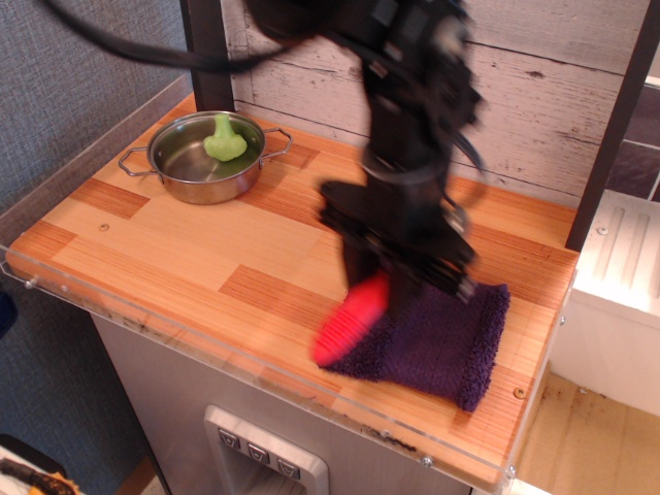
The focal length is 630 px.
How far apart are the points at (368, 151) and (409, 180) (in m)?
0.03
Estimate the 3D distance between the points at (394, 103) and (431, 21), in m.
0.05
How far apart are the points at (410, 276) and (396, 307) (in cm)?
3.4
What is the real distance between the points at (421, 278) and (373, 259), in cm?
4.2
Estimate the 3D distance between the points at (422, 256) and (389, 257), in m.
0.03
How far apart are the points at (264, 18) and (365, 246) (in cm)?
18.8
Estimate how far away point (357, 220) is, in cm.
36.0
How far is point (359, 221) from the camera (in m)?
0.36
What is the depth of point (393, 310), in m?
0.38
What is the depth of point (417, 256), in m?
0.34
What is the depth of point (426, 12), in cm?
23.4
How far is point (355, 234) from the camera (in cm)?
35.8
